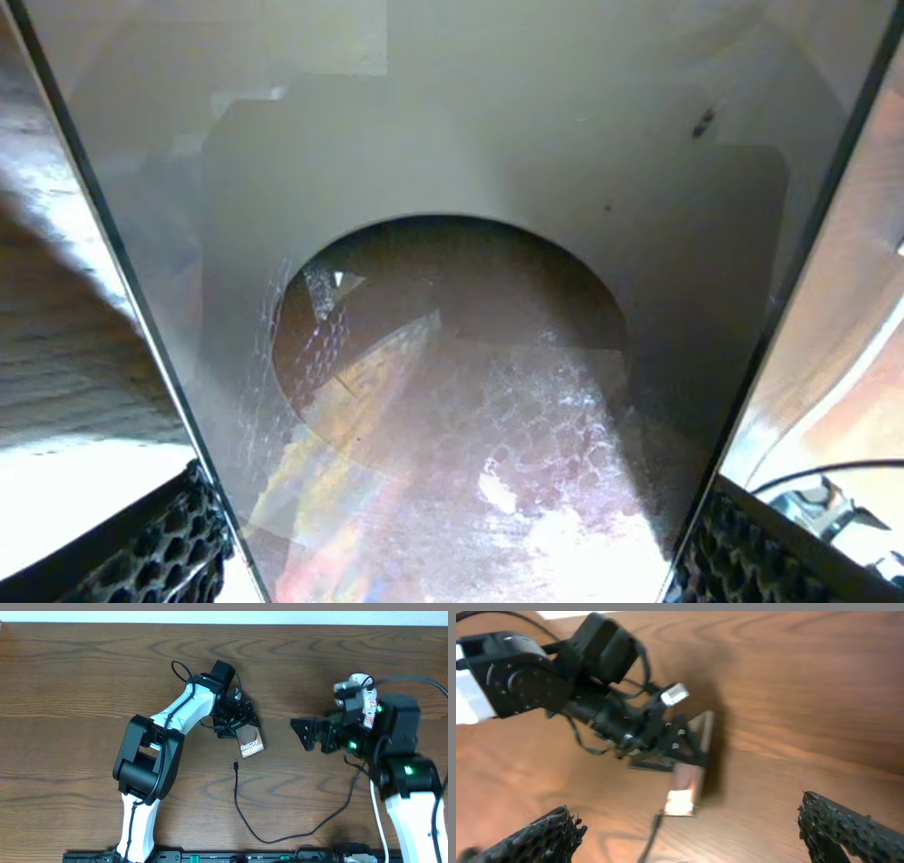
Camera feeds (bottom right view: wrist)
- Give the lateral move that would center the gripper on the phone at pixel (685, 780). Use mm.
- Right 10 mm
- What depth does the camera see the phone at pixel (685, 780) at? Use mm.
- 320 mm
